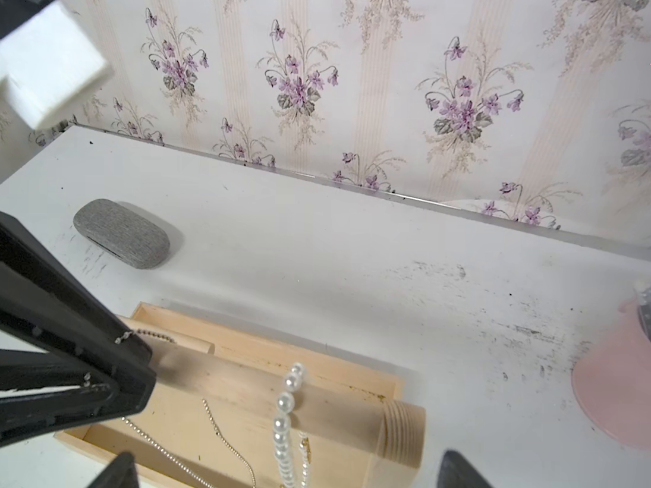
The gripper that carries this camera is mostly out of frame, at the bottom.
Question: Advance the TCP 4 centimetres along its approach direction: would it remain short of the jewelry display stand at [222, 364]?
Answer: Yes.

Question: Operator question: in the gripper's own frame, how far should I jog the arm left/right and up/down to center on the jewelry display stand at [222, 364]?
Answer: Left 2.7 centimetres; down 3.8 centimetres.

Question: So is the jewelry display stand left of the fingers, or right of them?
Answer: Left.

